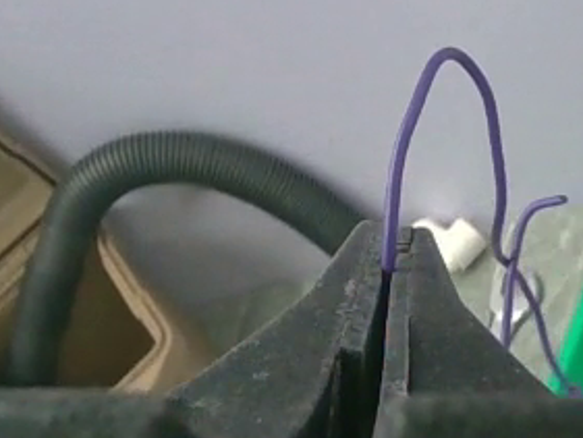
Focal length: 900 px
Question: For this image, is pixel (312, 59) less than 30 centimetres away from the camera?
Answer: No.

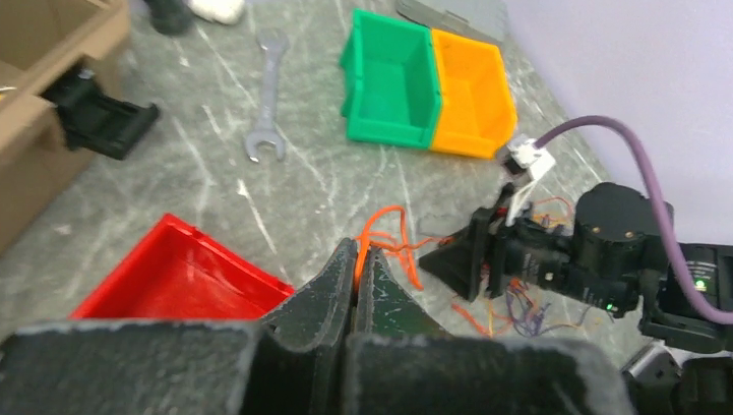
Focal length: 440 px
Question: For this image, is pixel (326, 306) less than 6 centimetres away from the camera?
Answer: No.

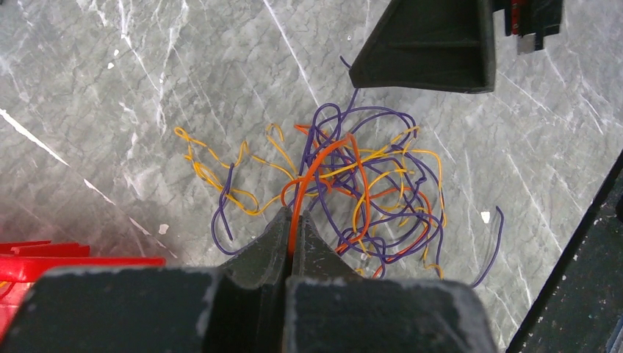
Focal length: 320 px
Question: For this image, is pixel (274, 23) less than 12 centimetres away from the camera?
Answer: No.

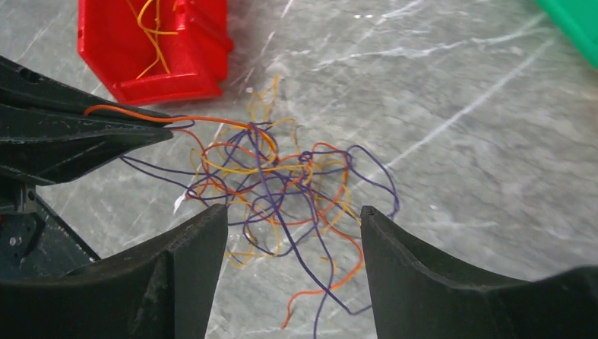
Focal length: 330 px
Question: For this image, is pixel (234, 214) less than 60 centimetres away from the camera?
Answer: Yes.

